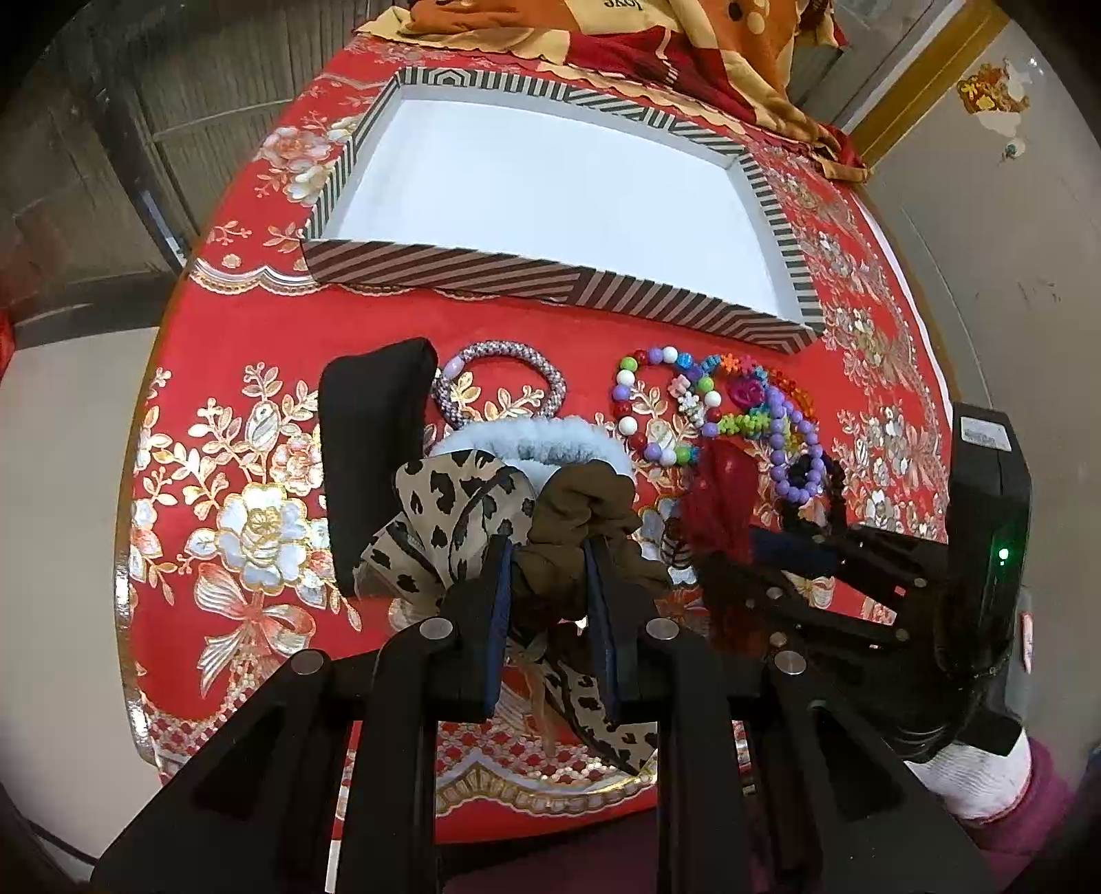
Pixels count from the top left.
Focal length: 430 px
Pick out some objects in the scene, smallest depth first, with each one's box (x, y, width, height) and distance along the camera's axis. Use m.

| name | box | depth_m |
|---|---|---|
| leopard print scrunchie | [354, 450, 302, 324] | 0.114 |
| striped shallow box | [302, 67, 522, 286] | 0.185 |
| beaded hair tie | [431, 340, 135, 90] | 0.194 |
| colorful bead bracelet | [611, 346, 215, 160] | 0.221 |

